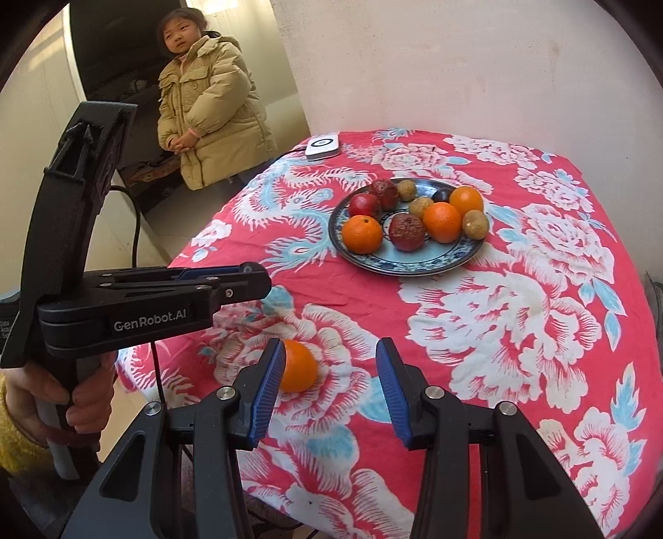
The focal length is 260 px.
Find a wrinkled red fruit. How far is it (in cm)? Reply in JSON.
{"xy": [406, 229], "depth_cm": 18.9}
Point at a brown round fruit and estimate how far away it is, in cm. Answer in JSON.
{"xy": [475, 221], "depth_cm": 17.1}
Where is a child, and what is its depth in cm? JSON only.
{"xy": [212, 118], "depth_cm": 60.9}
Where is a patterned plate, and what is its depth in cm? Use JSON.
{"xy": [431, 259], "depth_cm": 19.6}
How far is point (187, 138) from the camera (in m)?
0.64
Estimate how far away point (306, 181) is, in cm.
35.2
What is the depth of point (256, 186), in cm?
37.8
